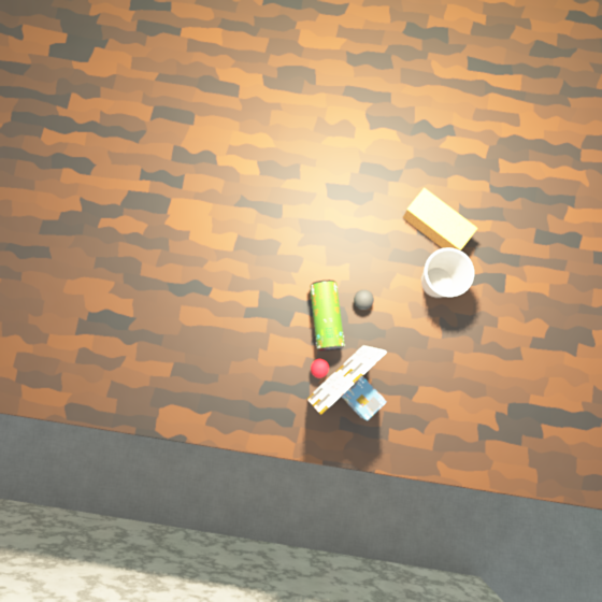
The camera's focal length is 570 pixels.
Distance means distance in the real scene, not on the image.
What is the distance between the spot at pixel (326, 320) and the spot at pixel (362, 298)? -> 9cm.
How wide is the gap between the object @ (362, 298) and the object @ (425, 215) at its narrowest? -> 17cm.
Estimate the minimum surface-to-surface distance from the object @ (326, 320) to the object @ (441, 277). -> 17cm.
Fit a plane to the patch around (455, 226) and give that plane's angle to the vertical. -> 90 degrees.
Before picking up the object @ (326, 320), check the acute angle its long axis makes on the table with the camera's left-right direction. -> 84 degrees.
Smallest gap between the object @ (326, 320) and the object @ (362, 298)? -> 3cm.
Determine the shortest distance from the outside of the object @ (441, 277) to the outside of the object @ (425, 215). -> 2cm.
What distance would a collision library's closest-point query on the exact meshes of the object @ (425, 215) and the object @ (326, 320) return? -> 20cm.
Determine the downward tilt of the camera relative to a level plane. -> 81 degrees.
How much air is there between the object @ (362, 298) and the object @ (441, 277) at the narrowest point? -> 10cm.
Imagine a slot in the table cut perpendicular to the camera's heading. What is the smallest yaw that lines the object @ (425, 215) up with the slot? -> 39 degrees.
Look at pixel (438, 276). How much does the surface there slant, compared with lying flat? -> 0 degrees.
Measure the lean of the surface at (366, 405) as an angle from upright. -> 89 degrees.
